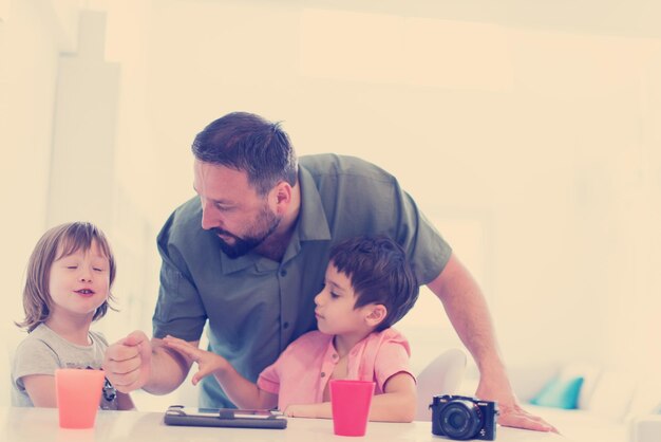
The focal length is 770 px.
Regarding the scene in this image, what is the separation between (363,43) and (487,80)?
1.17m

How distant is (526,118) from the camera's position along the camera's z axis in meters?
6.72

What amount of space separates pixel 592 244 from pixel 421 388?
210 inches

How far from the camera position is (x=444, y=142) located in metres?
6.61

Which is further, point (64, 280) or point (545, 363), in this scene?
point (545, 363)

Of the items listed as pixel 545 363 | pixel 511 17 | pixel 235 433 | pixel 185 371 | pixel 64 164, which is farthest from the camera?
pixel 545 363

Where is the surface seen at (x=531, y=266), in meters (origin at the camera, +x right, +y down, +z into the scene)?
(1.76, 0.40, 6.73)

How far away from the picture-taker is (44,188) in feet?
11.3

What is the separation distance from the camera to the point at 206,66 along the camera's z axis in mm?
6215

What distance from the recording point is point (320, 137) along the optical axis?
6434mm

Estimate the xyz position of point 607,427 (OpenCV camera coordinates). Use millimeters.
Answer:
(1651, 1229, 4570)

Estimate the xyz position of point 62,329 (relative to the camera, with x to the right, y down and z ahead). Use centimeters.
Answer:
(-60, 24, 171)

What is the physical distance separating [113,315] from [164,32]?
2812 millimetres

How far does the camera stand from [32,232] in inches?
127

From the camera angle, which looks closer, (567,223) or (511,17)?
(511,17)

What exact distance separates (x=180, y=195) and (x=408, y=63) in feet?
7.17

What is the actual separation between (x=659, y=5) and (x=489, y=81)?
2209 mm

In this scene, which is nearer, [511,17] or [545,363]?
[511,17]

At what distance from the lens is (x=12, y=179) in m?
2.76

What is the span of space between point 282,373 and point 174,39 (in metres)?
4.89

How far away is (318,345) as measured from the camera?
167 centimetres

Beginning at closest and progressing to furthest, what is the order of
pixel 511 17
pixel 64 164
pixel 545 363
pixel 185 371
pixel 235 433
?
pixel 235 433 < pixel 185 371 < pixel 64 164 < pixel 511 17 < pixel 545 363

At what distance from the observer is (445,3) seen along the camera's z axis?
446cm
